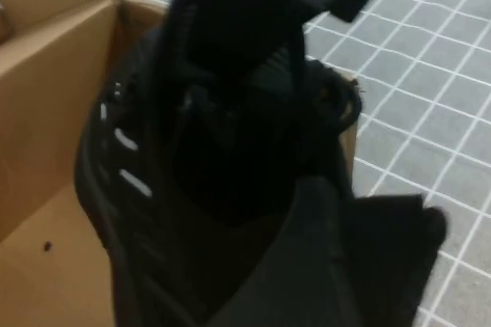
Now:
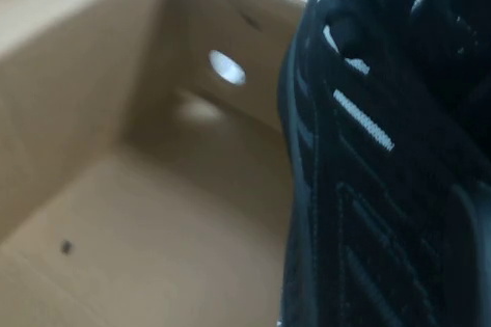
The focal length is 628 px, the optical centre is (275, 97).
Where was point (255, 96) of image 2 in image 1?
hidden
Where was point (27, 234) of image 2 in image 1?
[16, 238]
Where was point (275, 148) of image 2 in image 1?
hidden
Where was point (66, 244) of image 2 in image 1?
[47, 244]
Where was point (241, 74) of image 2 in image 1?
hidden
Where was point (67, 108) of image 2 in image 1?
[41, 132]
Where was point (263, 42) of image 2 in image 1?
hidden
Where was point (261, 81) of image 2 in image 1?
hidden
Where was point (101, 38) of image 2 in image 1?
[63, 75]
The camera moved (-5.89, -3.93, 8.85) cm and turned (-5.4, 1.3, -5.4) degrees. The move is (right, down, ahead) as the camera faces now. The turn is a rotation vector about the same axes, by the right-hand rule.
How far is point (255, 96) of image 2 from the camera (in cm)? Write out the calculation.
Match in image 1: hidden, so can't triangulate
Depth: about 41.9 cm
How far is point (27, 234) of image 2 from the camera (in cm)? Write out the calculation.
Match in image 1: (16, 238)
Lens distortion: small
Corrected for the turn = (16, 238) rotated by (5.4, -1.3, 5.4) degrees = (-6, 153)
Disparity in y = 153 - 234 = -81 px
Pixels from centre = 153 - 97 = 56 px
Depth = (focal length * move down - pixels from centre * move ahead) / disparity = (628 * (-3.93) - 56 * 8.85) / (-81) = (-2468.04 - 495.6) / (-81) = -2963.64 / (-81) = 36.6 cm
